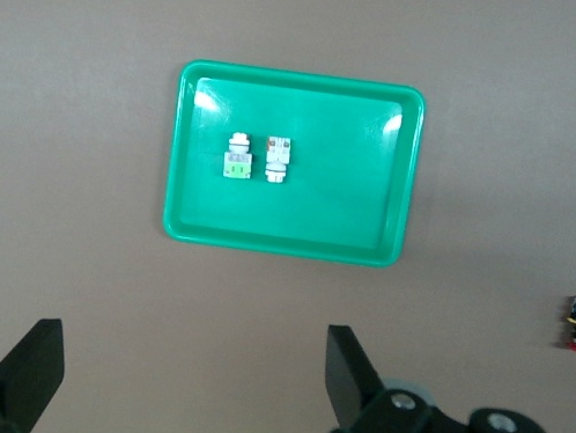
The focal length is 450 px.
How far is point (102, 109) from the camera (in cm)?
64.4
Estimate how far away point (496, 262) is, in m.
0.65
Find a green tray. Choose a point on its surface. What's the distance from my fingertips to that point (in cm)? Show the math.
Where the fingertips would meet: at (195, 350), depth ≈ 16.4 cm
Green tray: at (339, 205), depth ≈ 64.9 cm
Forward = object depth - fingertip depth = 64.9 - 16.4 = 48.5 cm
Right of the fingertips ≈ 17.8 cm
Down from the fingertips ≈ -2.7 cm
Straight-line distance = sqrt(forward^2 + right^2 + down^2) = sqrt(48.5^2 + 17.8^2 + (-2.7)^2) = 51.7 cm
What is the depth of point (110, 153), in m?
0.65
